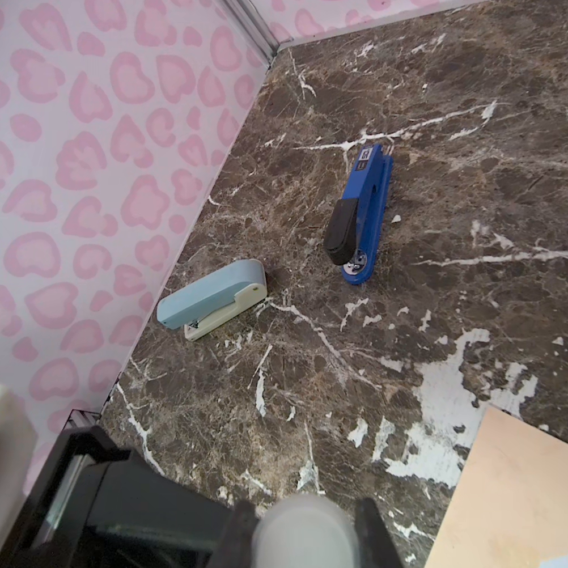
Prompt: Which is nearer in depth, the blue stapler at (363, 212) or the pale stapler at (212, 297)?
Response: The blue stapler.

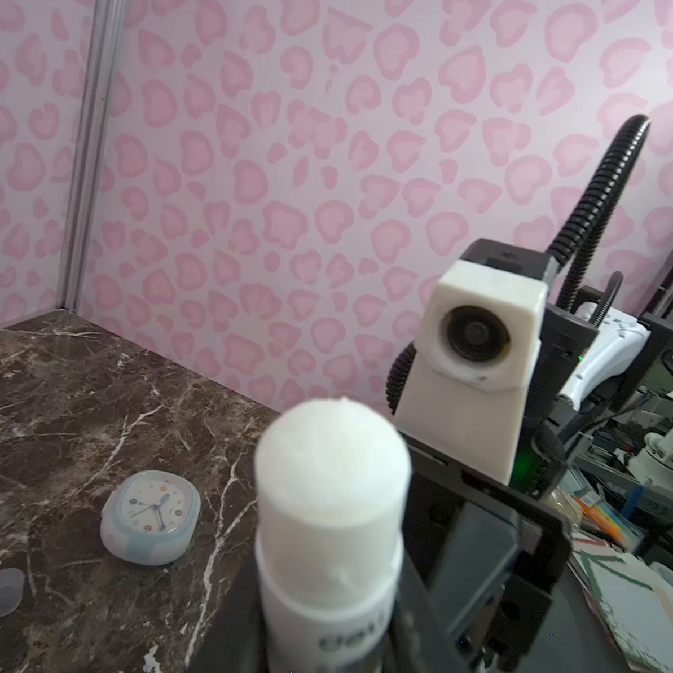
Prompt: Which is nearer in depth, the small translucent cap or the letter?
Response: The small translucent cap.

